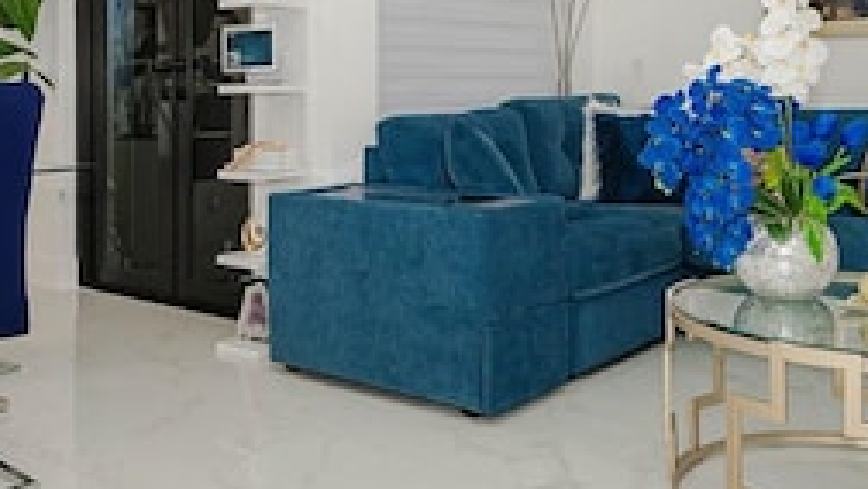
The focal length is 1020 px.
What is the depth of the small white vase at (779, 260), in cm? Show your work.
Endpoints: (733, 266), (839, 266)
Physical span ≈ 24.8 cm
Span in pixels = 839 - 733 = 106 px
Distance = focal length * physical span / span in pixels = 1020 * 24.8 / 106 = 238.6 cm
